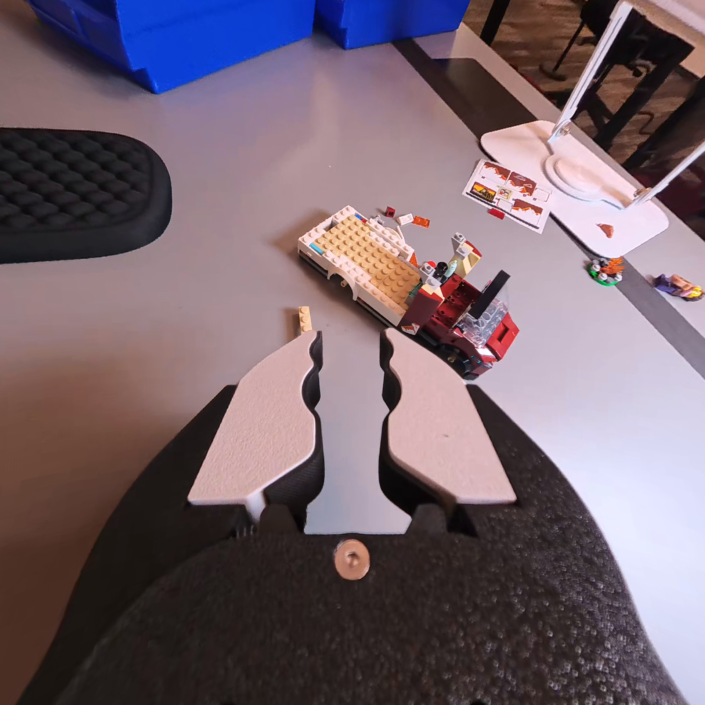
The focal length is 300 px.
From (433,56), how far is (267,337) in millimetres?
551

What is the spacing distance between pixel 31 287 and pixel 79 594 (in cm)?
25.0

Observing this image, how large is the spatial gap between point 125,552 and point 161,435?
148 millimetres

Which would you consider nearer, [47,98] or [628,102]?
[47,98]

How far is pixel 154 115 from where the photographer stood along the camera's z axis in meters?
0.300

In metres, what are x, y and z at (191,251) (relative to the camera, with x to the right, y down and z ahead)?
(-0.130, -0.082, 0.240)

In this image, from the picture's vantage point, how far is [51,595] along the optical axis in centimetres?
14.3

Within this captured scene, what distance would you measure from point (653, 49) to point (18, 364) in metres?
2.531

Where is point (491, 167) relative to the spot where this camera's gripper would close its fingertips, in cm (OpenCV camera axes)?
(16.8, -21.5, 21.3)

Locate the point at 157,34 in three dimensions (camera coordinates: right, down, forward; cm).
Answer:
(-18.4, -30.0, 27.9)

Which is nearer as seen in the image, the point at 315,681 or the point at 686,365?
the point at 315,681

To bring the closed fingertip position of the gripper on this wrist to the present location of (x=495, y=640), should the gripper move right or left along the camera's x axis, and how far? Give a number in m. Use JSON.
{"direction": "right", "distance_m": 0.020}

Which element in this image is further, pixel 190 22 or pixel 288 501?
pixel 190 22

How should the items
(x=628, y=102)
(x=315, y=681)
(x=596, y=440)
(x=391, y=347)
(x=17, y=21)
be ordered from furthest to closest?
(x=628, y=102) > (x=17, y=21) > (x=596, y=440) > (x=391, y=347) > (x=315, y=681)

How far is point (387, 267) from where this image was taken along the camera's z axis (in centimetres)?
24.2

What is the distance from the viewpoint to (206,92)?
1.085 ft

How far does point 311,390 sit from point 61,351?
0.646 feet

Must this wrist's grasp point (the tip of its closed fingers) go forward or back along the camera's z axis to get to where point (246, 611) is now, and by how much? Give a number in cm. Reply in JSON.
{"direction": "back", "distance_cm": 10.0}

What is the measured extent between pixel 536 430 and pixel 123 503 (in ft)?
0.822

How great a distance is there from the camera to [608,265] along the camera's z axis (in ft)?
1.006

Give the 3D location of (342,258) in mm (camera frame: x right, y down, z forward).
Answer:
(-8, -75, 236)

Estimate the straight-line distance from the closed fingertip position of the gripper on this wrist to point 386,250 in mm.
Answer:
134

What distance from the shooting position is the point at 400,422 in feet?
0.265

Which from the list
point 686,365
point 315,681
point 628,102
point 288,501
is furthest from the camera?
point 628,102

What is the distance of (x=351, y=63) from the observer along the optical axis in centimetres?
41.4

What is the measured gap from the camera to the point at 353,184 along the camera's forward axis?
308 millimetres

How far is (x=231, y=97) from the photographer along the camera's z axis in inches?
13.18
